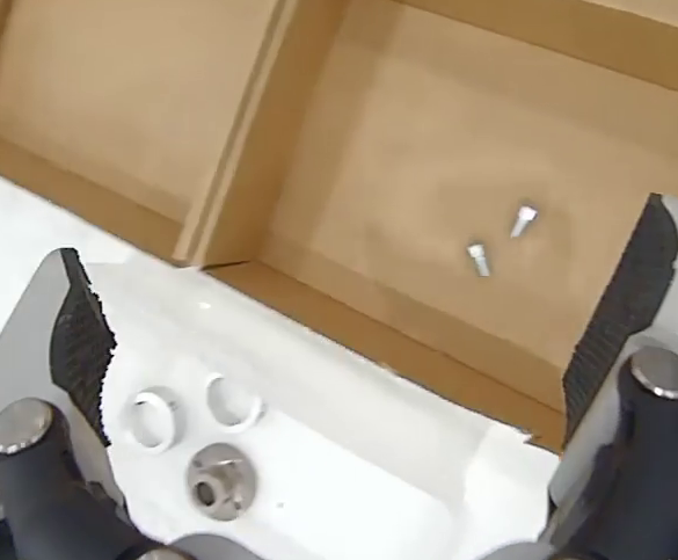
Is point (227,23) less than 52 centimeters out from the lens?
Yes
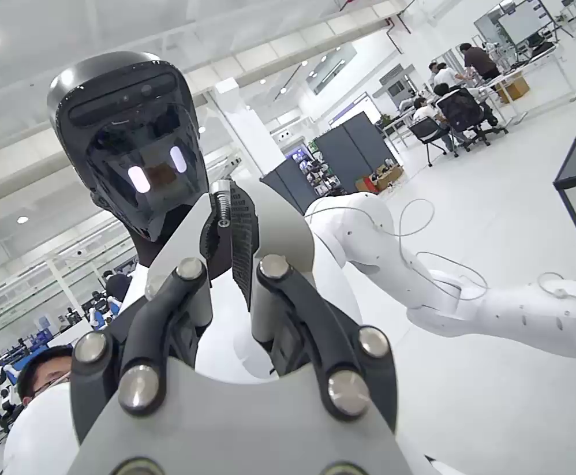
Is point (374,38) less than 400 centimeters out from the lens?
No
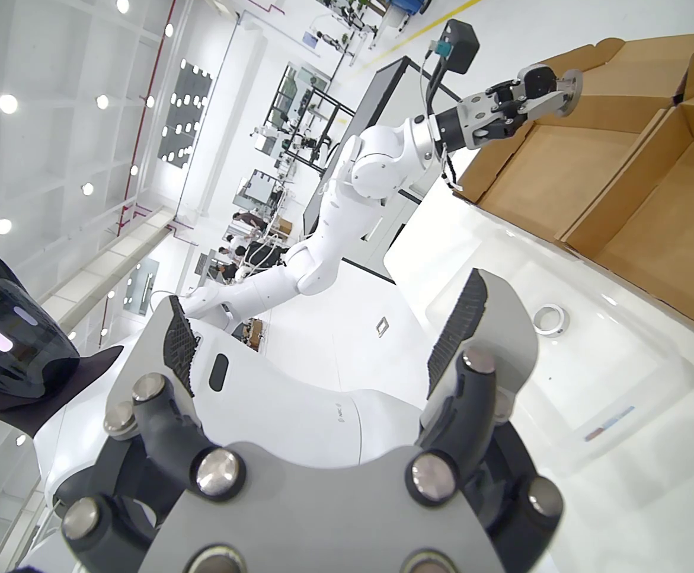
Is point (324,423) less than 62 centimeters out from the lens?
Yes
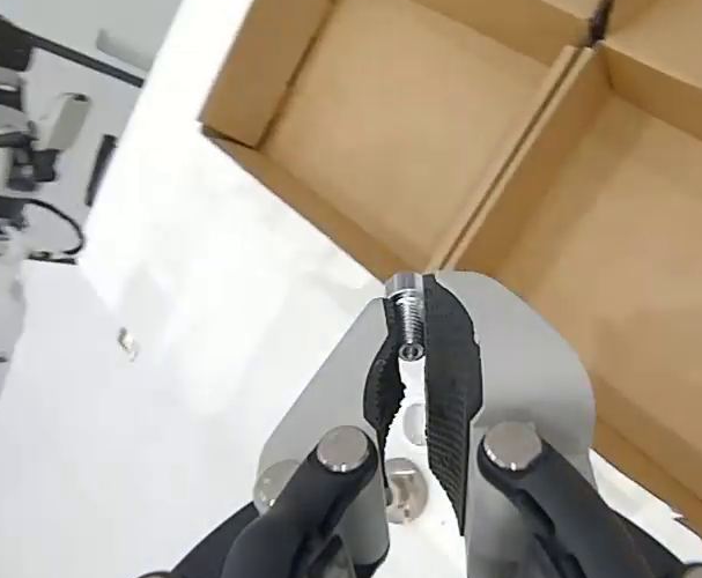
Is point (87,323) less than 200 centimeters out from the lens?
No
